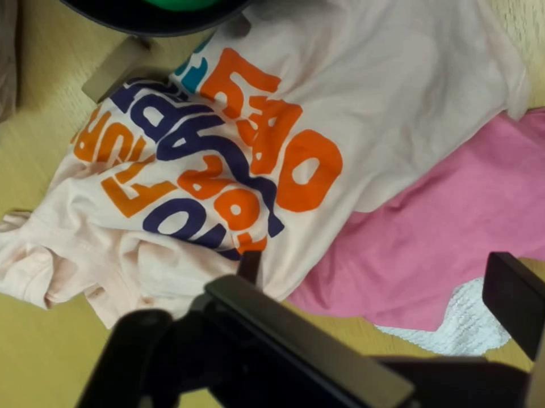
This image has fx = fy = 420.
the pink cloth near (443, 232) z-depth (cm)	23.8
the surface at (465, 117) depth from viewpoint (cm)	21.1
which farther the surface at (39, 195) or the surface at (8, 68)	surface at (39, 195)
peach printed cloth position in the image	(323, 122)
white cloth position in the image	(463, 325)
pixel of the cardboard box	Not in this picture.
